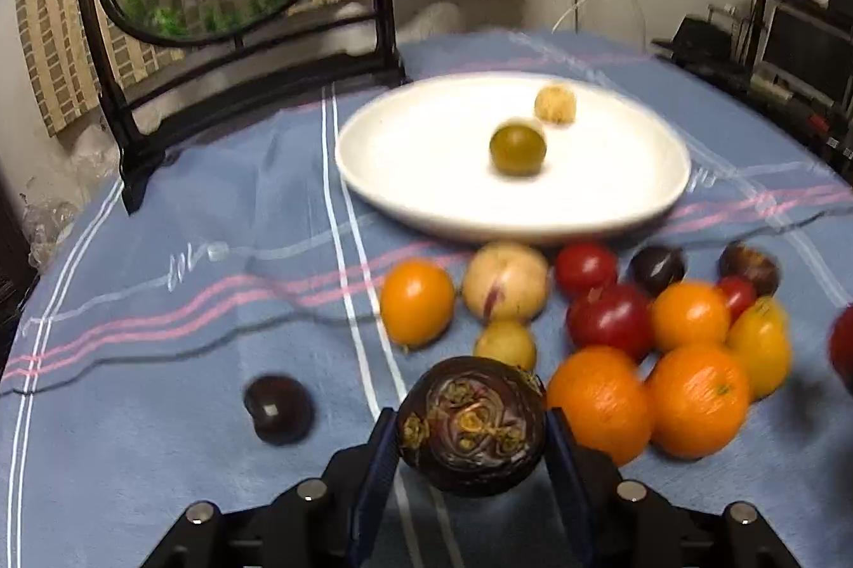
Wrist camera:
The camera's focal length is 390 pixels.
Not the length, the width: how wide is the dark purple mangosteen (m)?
0.044 m
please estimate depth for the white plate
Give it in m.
0.255 m
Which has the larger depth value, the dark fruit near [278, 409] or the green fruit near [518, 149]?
the green fruit
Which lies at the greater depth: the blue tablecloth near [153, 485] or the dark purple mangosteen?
the blue tablecloth
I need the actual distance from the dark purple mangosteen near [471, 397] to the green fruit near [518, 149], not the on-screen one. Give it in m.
0.186 m
